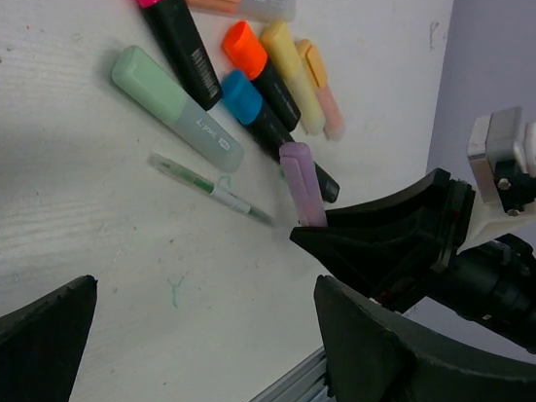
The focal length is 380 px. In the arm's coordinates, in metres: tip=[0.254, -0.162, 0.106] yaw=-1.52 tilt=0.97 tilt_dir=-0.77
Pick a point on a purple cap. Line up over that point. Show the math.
Purple cap: at (297, 162)
Going straight down, the gripper lands at: (85, 227)
Gap right in the image ≈ 0.142 m
Gap up in the image ≈ 0.030 m
Image right, in the arm's axes = (cos(yaw), sin(yaw)) = (cos(-1.52), sin(-1.52)) = (0.051, -0.999)
Image up, in the arm's axes = (-sin(yaw), cos(yaw)) = (0.999, 0.051)
Move = gap right × image right + gap up × image up = 0.142 × (0.051, -0.999) + 0.030 × (0.999, 0.051) = (0.037, -0.140) m
Goal = tip + move = (0.254, -0.162) + (0.037, -0.140) = (0.291, -0.302) m
Distance to move = √(0.037² + (-0.140)²) = 0.145 m
Lined up to begin with (within 0.02 m)? 0.145 ≥ 0.02, so no
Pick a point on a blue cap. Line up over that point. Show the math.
Blue cap: at (242, 99)
Going straight down, the gripper lands at: (85, 227)
Gap right in the image ≈ 0.117 m
Gap up in the image ≈ 0.073 m
Image right, in the arm's axes = (cos(yaw), sin(yaw)) = (cos(-1.52), sin(-1.52)) = (0.051, -0.999)
Image up, in the arm's axes = (-sin(yaw), cos(yaw)) = (0.999, 0.051)
Move = gap right × image right + gap up × image up = 0.117 × (0.051, -0.999) + 0.073 × (0.999, 0.051) = (0.079, -0.113) m
Goal = tip + move = (0.254, -0.162) + (0.079, -0.113) = (0.333, -0.275) m
Distance to move = √(0.079² + (-0.113)²) = 0.138 m
Lined up to begin with (within 0.02 m)? 0.138 ≥ 0.02, so no
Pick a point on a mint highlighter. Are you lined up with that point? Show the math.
Mint highlighter: at (137, 74)
Going straight down, the gripper lands at: (85, 227)
Gap right in the image ≈ 0.027 m
Gap up in the image ≈ 0.083 m
Image right, in the arm's axes = (cos(yaw), sin(yaw)) = (cos(-1.52), sin(-1.52)) = (0.051, -0.999)
Image up, in the arm's axes = (-sin(yaw), cos(yaw)) = (0.999, 0.051)
Move = gap right × image right + gap up × image up = 0.027 × (0.051, -0.999) + 0.083 × (0.999, 0.051) = (0.084, -0.023) m
Goal = tip + move = (0.254, -0.162) + (0.084, -0.023) = (0.338, -0.185) m
Distance to move = √(0.084² + (-0.023)²) = 0.087 m
Lined up (within 0.02 m)? 0.087 ≥ 0.02, so no
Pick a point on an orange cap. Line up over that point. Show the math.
Orange cap: at (242, 46)
Going straight down, the gripper lands at: (85, 227)
Gap right in the image ≈ 0.116 m
Gap up in the image ≈ 0.108 m
Image right, in the arm's axes = (cos(yaw), sin(yaw)) = (cos(-1.52), sin(-1.52)) = (0.051, -0.999)
Image up, in the arm's axes = (-sin(yaw), cos(yaw)) = (0.999, 0.051)
Move = gap right × image right + gap up × image up = 0.116 × (0.051, -0.999) + 0.108 × (0.999, 0.051) = (0.114, -0.110) m
Goal = tip + move = (0.254, -0.162) + (0.114, -0.110) = (0.368, -0.272) m
Distance to move = √(0.114² + (-0.110)²) = 0.158 m
Lined up to begin with (within 0.02 m)? 0.158 ≥ 0.02, so no
